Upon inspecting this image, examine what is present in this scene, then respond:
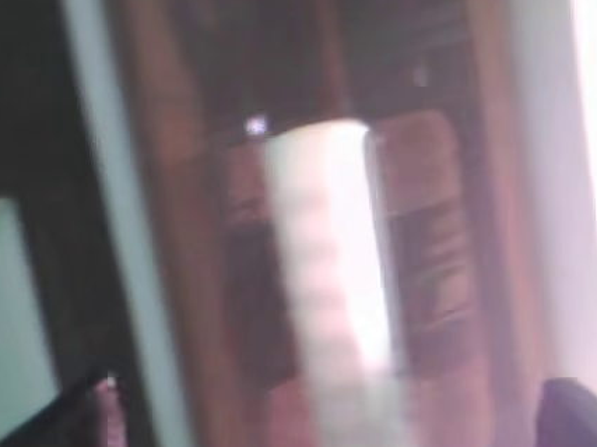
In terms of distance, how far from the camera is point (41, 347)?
181 mm

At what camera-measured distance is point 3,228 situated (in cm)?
17.9

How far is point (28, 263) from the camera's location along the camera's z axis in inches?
7.06

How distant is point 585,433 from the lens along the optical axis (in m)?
0.09

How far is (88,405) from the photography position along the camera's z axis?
0.10 meters

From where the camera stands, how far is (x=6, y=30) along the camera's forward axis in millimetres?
172
